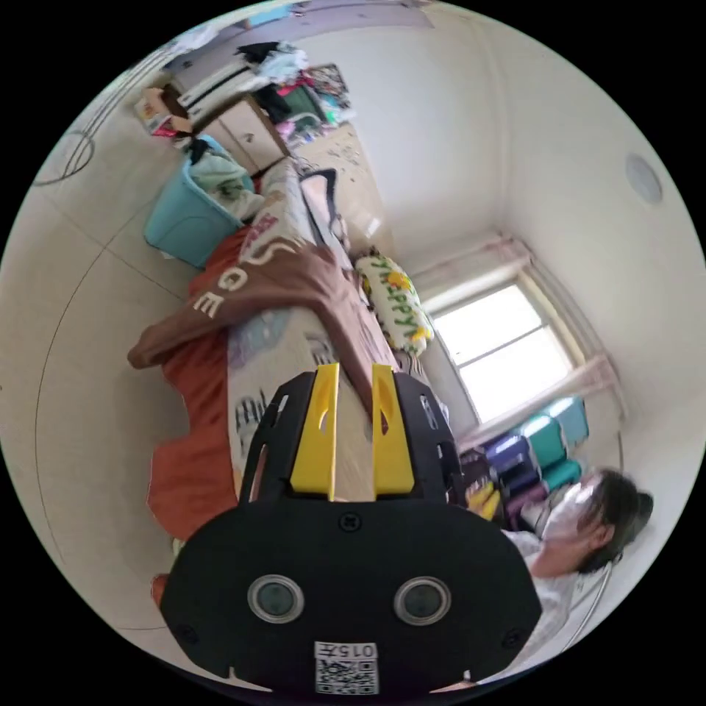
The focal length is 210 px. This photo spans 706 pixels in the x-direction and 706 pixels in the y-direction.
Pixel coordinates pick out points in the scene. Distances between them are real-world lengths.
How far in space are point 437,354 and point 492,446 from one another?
1215 mm

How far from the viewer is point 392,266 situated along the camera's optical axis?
6.960ft

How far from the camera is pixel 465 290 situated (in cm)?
257.3

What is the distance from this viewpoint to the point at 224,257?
61.7 cm

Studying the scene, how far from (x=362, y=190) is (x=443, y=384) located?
2408 mm

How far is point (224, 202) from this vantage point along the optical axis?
1.978ft

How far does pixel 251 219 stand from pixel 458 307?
285.2 cm

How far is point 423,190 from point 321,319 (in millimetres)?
2831

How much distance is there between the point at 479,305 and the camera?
266.8 cm

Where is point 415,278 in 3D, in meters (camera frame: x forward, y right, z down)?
(2.714, 0.844, -1.154)

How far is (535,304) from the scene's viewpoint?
2327mm

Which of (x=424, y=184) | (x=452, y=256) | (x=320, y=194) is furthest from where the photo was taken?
(x=452, y=256)

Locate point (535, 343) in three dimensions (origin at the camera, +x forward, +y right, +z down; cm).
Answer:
(218.5, 245.4, -22.6)

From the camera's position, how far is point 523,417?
64.75 inches

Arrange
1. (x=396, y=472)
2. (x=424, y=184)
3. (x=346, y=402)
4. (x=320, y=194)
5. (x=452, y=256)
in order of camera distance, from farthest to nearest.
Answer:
(x=452, y=256) → (x=424, y=184) → (x=320, y=194) → (x=346, y=402) → (x=396, y=472)

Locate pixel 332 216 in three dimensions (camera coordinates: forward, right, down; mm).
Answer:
(1532, -201, -1242)

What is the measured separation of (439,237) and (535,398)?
8.511 feet

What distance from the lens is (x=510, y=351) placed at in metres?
2.292

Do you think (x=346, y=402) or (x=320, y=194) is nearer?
(x=346, y=402)

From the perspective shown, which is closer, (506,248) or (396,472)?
(396,472)

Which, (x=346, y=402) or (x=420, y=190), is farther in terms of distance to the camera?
(x=420, y=190)

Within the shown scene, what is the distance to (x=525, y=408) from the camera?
5.512 ft

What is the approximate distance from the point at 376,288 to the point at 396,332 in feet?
1.696
